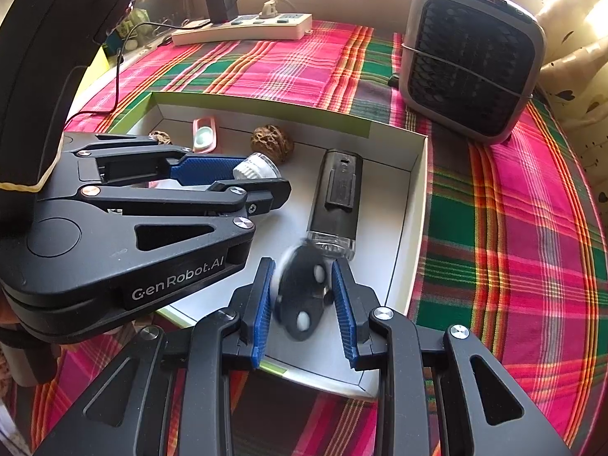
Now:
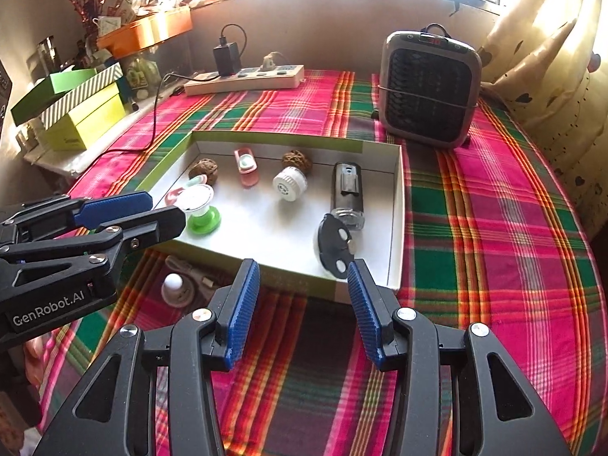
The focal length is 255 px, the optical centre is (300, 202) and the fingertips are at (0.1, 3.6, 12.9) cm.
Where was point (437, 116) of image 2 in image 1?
[479, 99]
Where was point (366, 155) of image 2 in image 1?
[374, 141]
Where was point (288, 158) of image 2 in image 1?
[259, 137]
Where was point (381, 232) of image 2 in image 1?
[380, 263]
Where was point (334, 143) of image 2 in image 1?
[331, 120]
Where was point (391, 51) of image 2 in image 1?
[425, 1]
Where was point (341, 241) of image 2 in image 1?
[314, 283]
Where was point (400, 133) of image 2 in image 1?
[426, 112]
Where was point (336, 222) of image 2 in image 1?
[312, 254]
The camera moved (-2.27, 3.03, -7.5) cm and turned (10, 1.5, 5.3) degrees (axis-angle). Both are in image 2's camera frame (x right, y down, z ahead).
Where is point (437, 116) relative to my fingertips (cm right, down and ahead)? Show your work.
Match in image 1: (479, 99)
Lens distortion: too large to triangulate
Depth ≈ 24.3 cm
Right of the camera ≈ 15.2 cm
Down from the camera ≈ -9.5 cm
From the fingertips = (right, down, depth) - fingertips = (15.2, -9.5, 24.3) - (0.1, 3.6, 12.9) = (15.1, -13.1, 11.4) cm
Between the fingers? no
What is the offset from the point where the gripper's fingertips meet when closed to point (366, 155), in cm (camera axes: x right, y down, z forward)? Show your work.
Match in image 1: (374, 141)
Lens distortion: small
With the camera's turn undone = (374, 141) rotated by (-10, -1.5, -5.3) degrees = (361, 181)
Shift in y = 181 - 155 = 26 px
Pixels from centre = 181 - 202 = -21 px
Depth = (focal length * move down - pixels from centre * move ahead) / shift = (255 * 3.03 - (-21) * (-7.5)) / 26 = (772.65 - 157.5) / 26 = 615.15 / 26 = 23.7 cm
Right of the camera ≈ 6.3 cm
Down from the camera ≈ -4.5 cm
From the fingertips = (right, down, depth) - fingertips = (6.3, -4.5, 23.7) - (0.1, 3.6, 12.9) = (6.2, -8.1, 10.8) cm
Between the fingers? no
